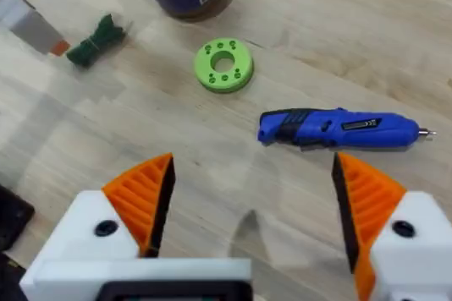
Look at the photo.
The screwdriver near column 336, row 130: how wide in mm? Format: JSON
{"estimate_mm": 50}
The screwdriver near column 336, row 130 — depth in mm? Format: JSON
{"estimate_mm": 394}
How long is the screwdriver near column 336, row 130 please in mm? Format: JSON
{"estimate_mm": 227}
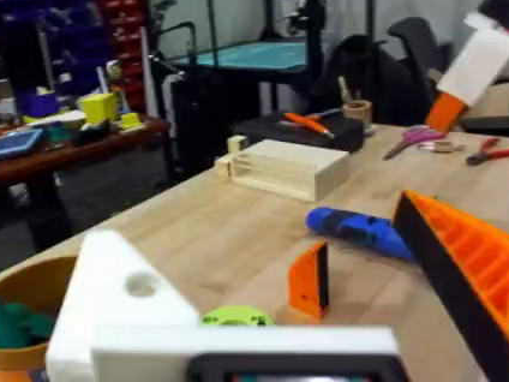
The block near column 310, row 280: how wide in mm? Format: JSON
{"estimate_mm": 43}
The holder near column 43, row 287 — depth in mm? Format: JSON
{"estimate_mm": 466}
